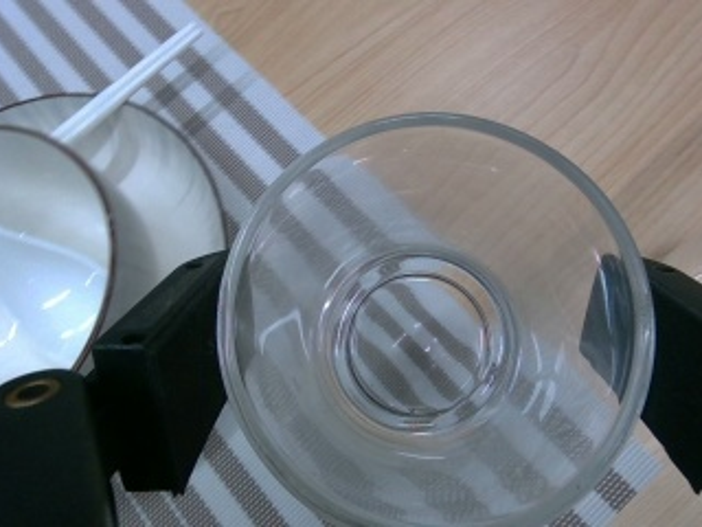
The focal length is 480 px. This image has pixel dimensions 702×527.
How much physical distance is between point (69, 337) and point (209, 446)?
0.245 ft

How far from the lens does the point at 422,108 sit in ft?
0.77

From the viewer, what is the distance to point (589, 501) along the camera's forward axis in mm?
181

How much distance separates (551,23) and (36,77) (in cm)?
28.6

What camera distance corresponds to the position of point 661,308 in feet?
0.26

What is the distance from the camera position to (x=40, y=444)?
0.06 meters

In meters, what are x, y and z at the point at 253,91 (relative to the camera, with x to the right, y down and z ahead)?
(-0.051, -0.090, 0.253)

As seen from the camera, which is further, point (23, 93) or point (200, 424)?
point (23, 93)

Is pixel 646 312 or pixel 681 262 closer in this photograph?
pixel 646 312

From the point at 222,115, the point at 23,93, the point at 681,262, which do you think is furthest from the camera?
the point at 23,93

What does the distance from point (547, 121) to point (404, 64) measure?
7.6 cm

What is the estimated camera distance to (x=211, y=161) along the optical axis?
248mm

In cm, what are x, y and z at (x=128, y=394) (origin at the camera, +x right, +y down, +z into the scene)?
(-3.2, 1.9, 7.0)

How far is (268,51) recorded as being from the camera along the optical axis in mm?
257

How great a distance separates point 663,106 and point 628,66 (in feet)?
0.08

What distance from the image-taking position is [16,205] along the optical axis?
7.77 inches

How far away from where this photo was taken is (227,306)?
3.47 inches
